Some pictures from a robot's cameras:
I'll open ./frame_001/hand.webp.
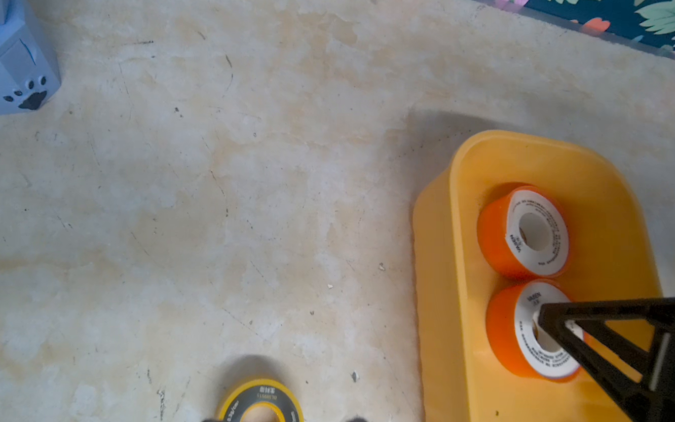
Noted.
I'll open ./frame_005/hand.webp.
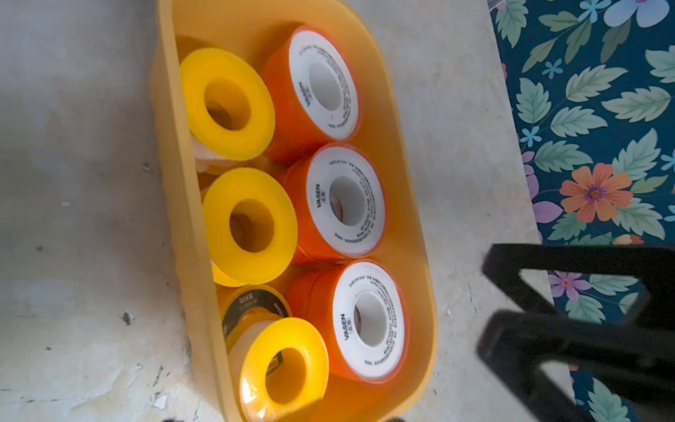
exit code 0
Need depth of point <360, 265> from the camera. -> 8.5 inches.
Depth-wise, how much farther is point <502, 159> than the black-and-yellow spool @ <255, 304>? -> 15.3 inches.
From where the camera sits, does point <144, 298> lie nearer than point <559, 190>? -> Yes.
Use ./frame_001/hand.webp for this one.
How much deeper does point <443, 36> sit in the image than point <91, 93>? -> 5.8 inches.
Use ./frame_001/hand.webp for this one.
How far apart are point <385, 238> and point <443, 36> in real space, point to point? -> 8.7 inches.
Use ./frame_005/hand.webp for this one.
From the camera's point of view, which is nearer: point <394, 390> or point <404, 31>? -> Point <394, 390>.
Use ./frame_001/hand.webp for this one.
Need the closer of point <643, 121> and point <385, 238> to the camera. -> Point <385, 238>.
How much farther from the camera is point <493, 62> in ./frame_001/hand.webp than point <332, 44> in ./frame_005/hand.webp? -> 5.8 inches.
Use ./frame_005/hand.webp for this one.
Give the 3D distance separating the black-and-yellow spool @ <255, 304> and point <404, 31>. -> 14.7 inches.
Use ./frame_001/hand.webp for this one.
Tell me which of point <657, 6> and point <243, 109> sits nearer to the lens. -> Point <243, 109>.
